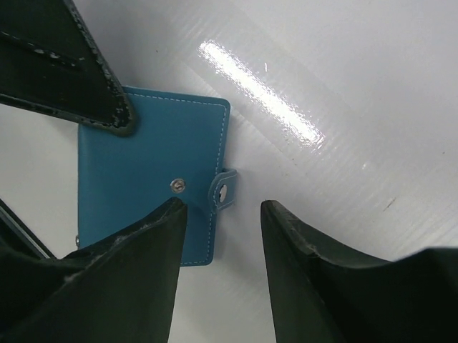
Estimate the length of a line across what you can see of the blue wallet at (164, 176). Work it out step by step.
Actual span: about 8.8 cm
Opposite edges: (79, 166), (234, 186)
Span in the image = sqrt((234 - 79)^2 + (186 - 166)^2) = 156 px
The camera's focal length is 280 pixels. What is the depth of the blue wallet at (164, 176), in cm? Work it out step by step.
Distance from the camera = focal length * actual span / span in the image = 280 * 8.8 / 156 = 15.8 cm
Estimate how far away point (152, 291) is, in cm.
8.8
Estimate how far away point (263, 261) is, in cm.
18.2
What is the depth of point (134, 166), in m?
0.150
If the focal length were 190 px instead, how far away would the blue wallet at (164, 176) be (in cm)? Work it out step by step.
Distance from the camera = focal length * actual span / span in the image = 190 * 8.8 / 156 = 10.7 cm
